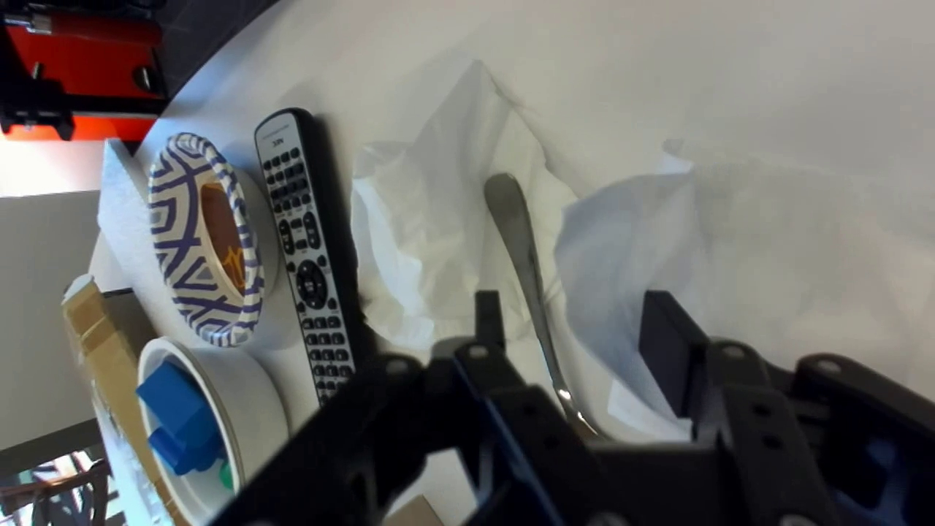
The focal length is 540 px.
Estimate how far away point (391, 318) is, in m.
0.283
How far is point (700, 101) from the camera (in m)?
0.183
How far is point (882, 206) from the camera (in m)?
0.157
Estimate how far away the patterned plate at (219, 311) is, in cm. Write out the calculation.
Physical span ~ 14.5 cm
Edge pixels: (174, 135), (234, 345)
Span in the image = sqrt((234 - 174)**2 + (345 - 135)**2) = 218 px
Depth = focal length * physical span / span in the image = 540 * 14.5 / 218 = 35.9 cm
